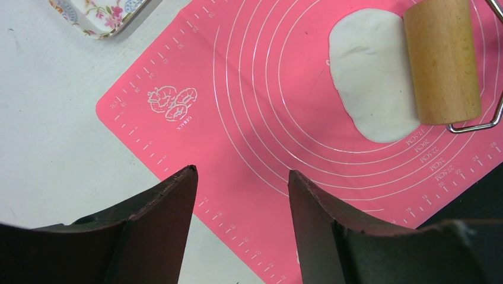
If the gripper moved a little to the left in this view, would it get closer to the dough?
=> no
If a tag for the gripper must sit beside it facing the wooden rolling pin, should it go on the gripper's right or left side?
=> right
Would the NumPy slice img[:, img.shape[1] // 2:] include the wooden rolling pin?
=> yes
